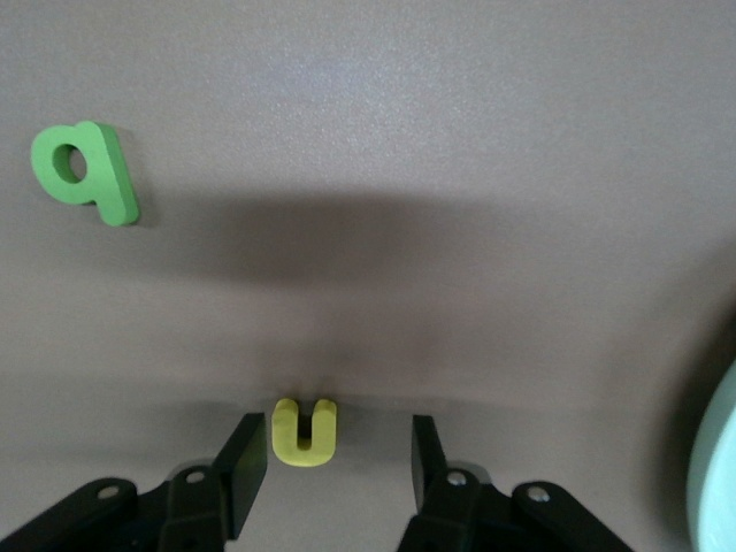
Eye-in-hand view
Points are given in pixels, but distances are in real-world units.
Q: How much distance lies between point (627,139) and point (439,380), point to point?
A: 4.2 in
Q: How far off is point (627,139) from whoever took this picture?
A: 5.8 in
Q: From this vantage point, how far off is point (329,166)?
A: 5.8 in
